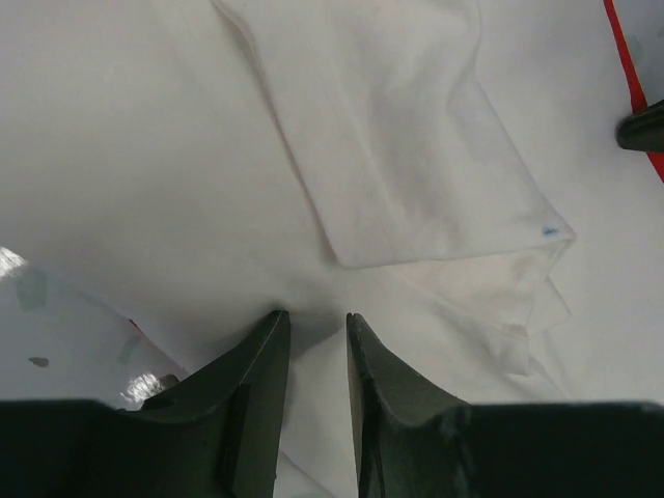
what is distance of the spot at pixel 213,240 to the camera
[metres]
0.135 metres.
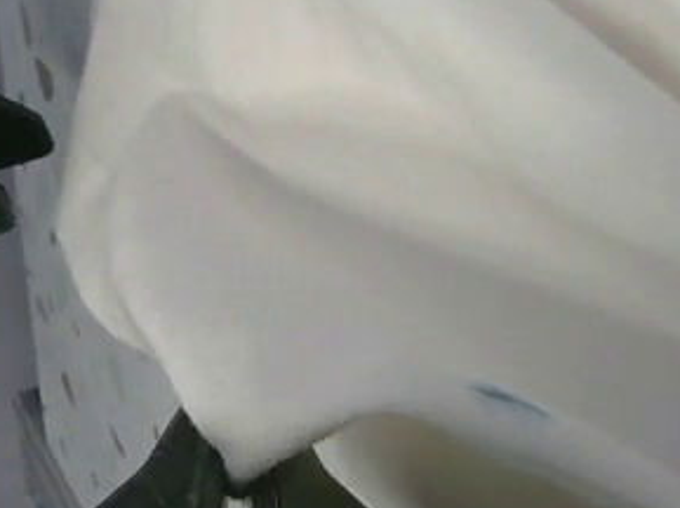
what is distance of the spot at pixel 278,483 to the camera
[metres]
0.102 metres.
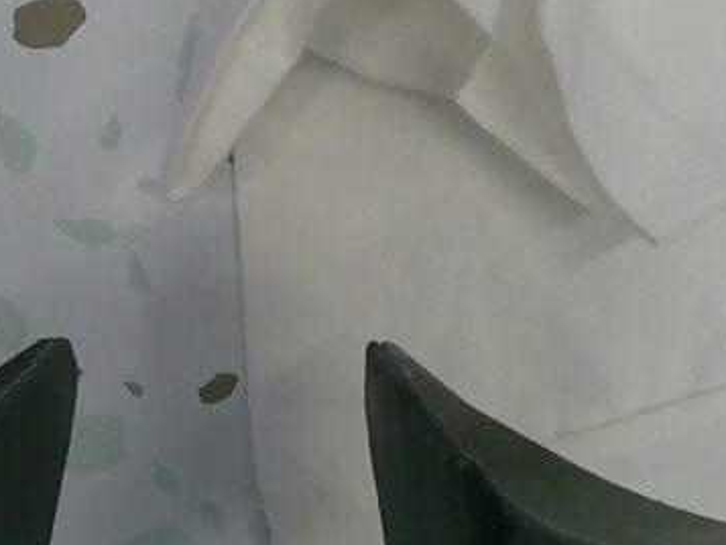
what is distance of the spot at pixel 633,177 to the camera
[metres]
0.190 metres.
